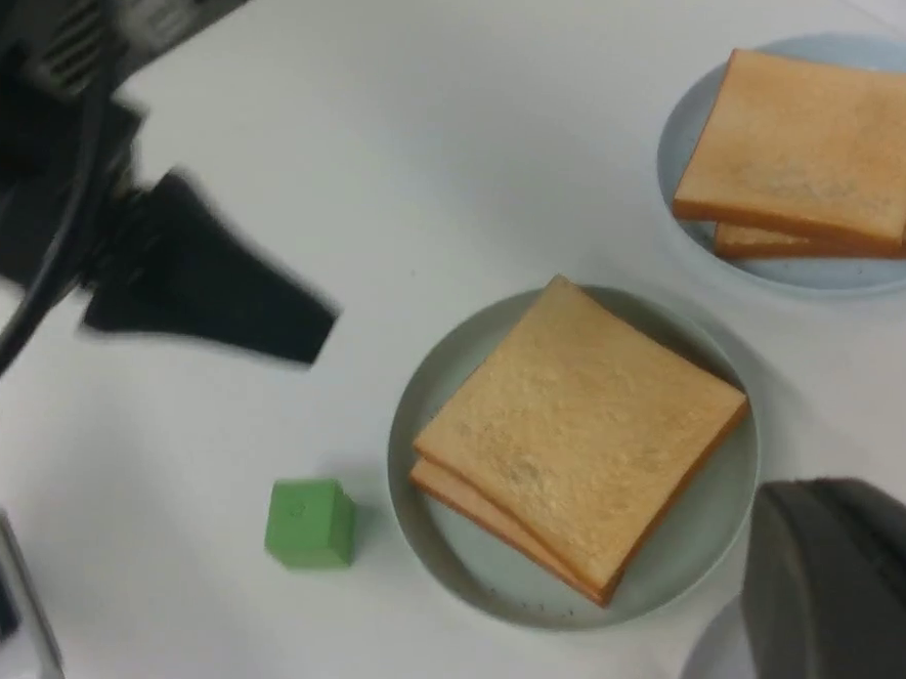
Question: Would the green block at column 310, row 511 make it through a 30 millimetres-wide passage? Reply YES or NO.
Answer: NO.

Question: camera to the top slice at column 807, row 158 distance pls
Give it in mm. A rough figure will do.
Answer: 503 millimetres.

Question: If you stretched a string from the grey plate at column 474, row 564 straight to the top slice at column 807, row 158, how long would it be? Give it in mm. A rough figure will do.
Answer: 280 millimetres.

